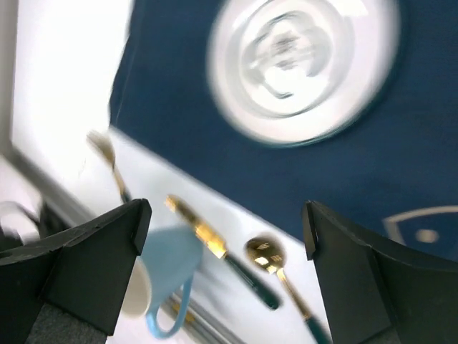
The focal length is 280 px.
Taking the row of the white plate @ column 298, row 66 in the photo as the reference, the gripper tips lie below it.
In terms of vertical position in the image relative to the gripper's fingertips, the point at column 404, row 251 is further down.
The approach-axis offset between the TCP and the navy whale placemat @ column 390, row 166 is 7.9 centimeters.
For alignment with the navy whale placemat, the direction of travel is right.
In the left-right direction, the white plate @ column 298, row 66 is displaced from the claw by 6.5 centimeters to the right.
